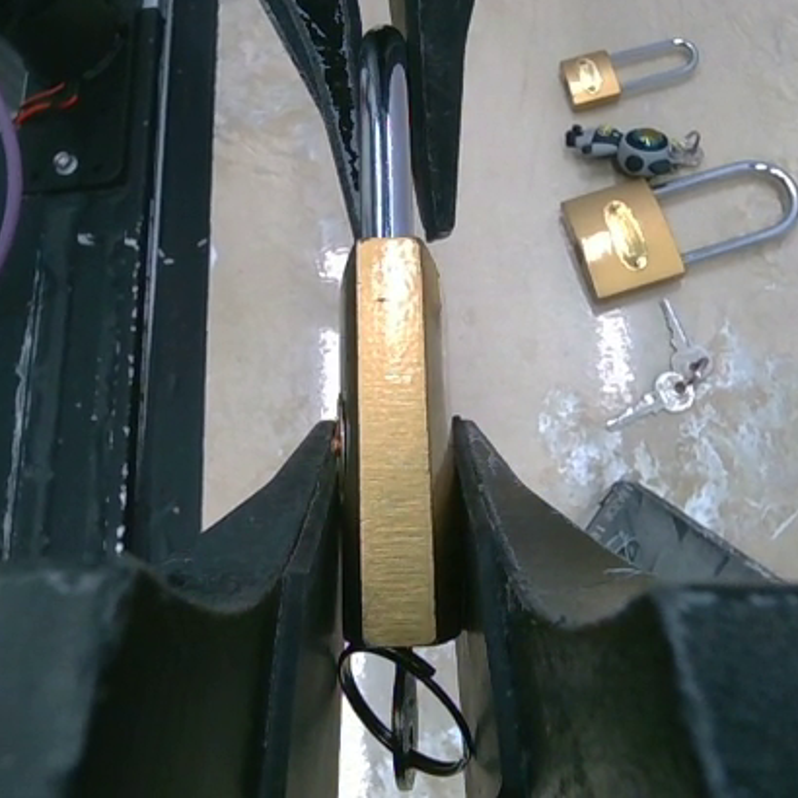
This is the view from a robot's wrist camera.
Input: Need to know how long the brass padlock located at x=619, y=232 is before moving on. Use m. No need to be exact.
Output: 0.12 m.
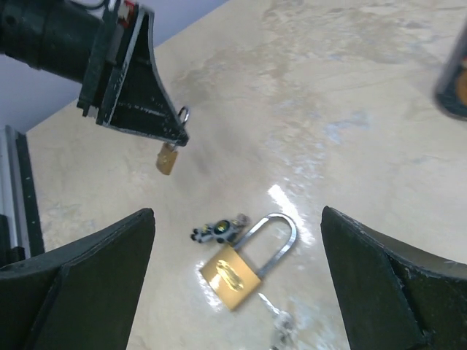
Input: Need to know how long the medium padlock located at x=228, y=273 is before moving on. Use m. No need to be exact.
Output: 0.11 m.
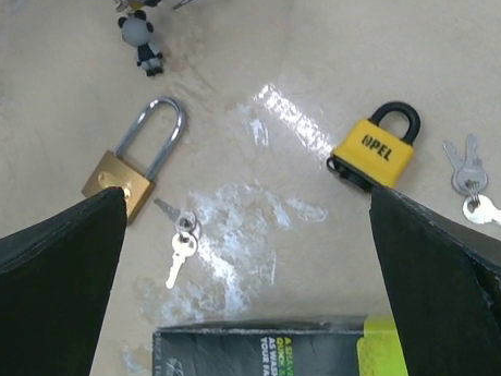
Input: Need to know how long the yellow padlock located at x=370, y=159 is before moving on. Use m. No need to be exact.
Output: 0.07 m.
